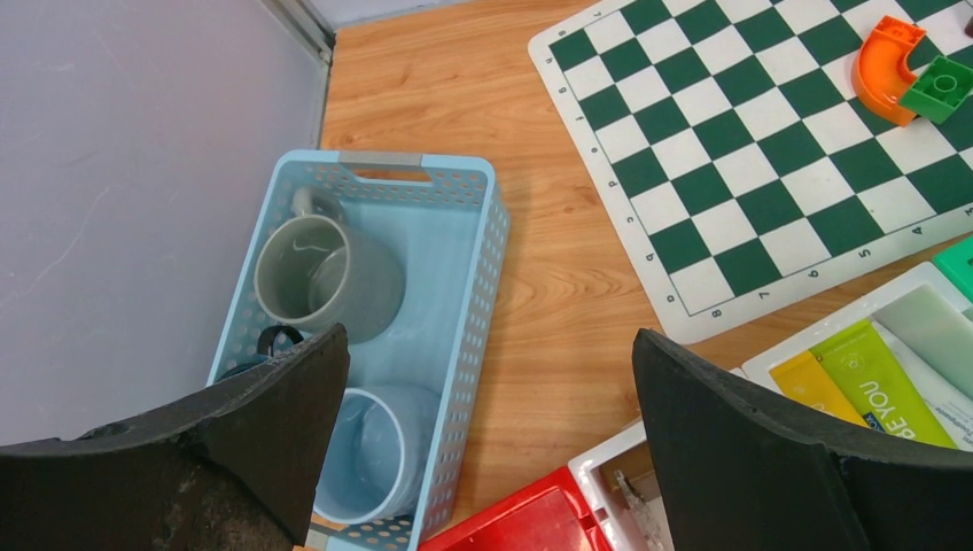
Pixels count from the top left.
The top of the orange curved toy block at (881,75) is 2 cm above the table.
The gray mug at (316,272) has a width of 12 cm.
